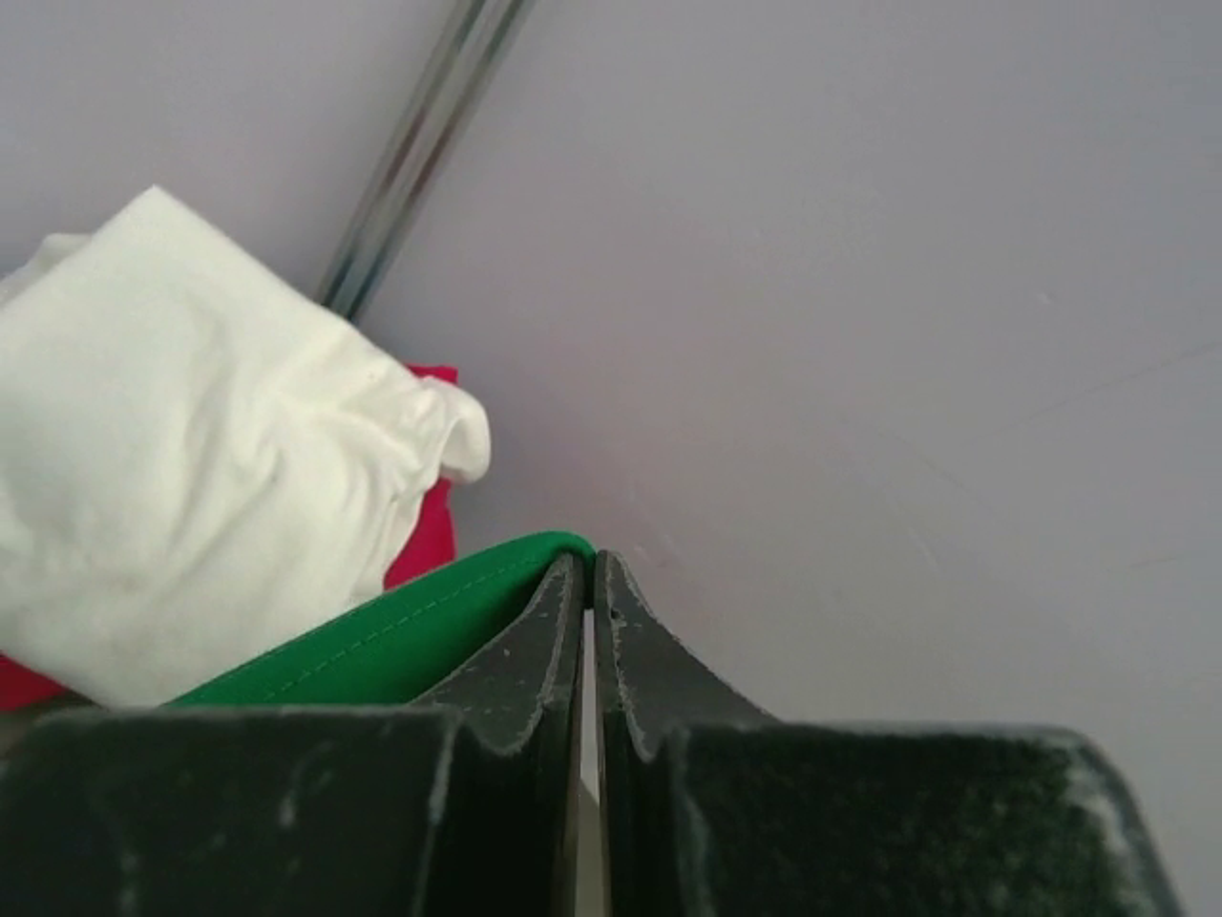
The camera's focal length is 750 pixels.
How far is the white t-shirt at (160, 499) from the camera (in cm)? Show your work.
True size ≈ 19.9 cm
Edges: (45, 673), (298, 293)
Apparent size = √((298 − 45)² + (673 − 293)²) = 457 px
Depth = focal length × true size / apparent size = 750 × 19.9 / 457 = 32.7 cm
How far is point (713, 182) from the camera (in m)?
0.440
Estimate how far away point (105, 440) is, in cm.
31.0
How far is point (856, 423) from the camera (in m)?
0.414
